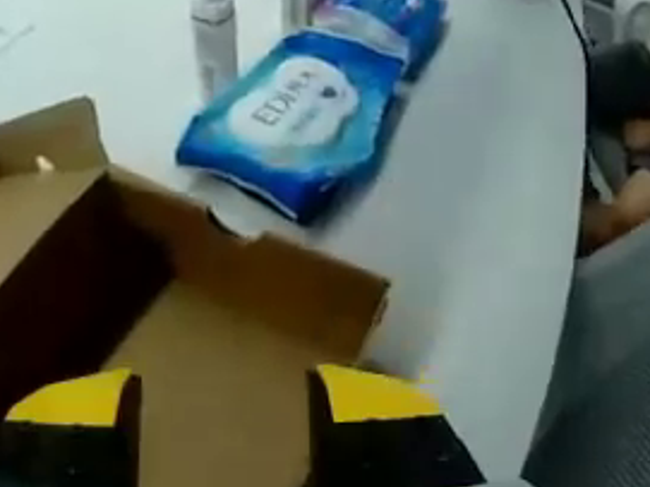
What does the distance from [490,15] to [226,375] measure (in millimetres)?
487

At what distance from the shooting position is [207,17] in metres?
0.332

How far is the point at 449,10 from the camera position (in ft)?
1.719

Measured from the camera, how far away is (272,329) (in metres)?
0.295

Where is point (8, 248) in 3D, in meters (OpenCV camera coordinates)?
(-0.162, 0.008, 0.227)

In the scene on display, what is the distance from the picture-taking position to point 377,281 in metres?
0.222

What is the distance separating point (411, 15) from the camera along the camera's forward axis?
16.69 inches

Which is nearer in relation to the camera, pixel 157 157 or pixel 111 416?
pixel 111 416

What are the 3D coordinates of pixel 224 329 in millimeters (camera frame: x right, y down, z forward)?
(-58, 52, 294)

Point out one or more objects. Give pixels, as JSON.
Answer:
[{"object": "clear bottle", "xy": [212, 29]}]

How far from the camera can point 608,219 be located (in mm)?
720

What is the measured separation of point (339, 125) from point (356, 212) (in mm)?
62

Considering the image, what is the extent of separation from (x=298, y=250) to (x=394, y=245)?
0.130 metres

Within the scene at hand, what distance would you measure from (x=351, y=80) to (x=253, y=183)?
5.11 inches

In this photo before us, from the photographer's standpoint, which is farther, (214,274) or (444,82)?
(444,82)

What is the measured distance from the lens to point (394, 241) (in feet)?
1.132

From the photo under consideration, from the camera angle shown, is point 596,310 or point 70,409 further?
point 596,310

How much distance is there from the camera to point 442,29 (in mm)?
499
